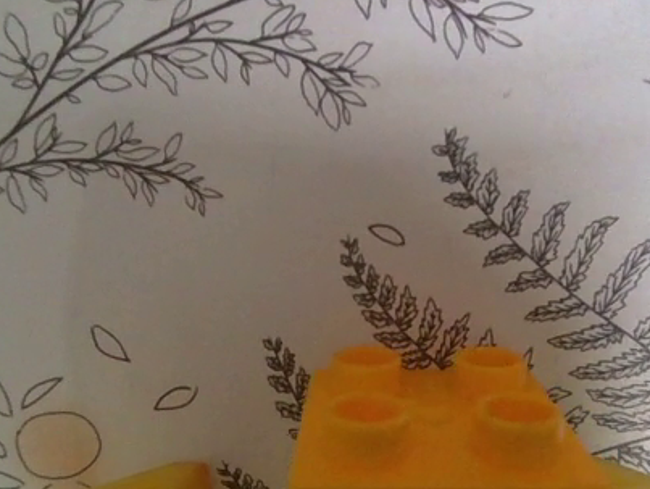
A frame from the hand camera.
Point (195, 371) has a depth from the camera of 9.2 cm.
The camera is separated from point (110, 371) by 9.2 cm.
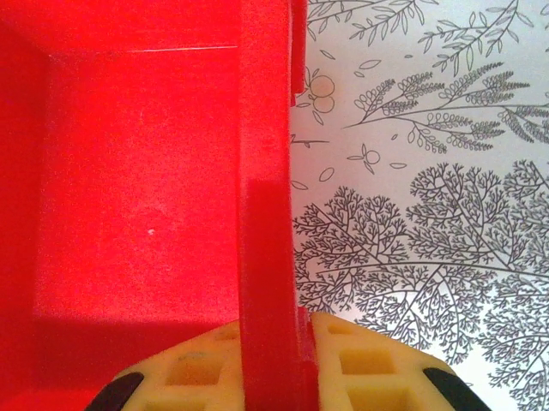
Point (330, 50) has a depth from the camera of 14.2 cm.
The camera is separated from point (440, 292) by 13.3 cm.
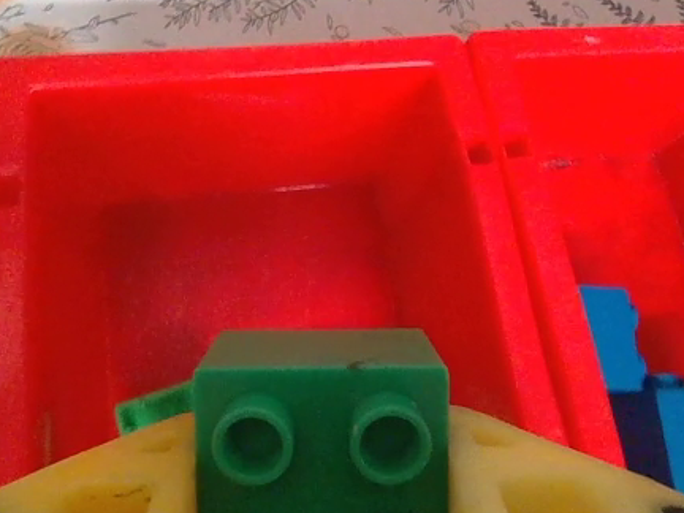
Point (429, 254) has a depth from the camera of 17.9 cm.
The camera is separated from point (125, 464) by 7.5 cm.
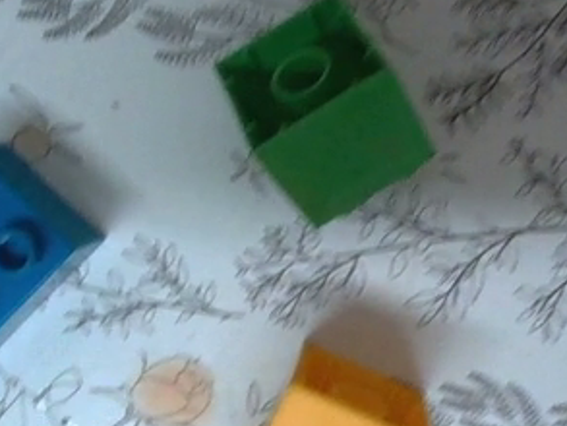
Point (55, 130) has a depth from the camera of 18.2 cm.
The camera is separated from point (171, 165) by 17.9 cm.
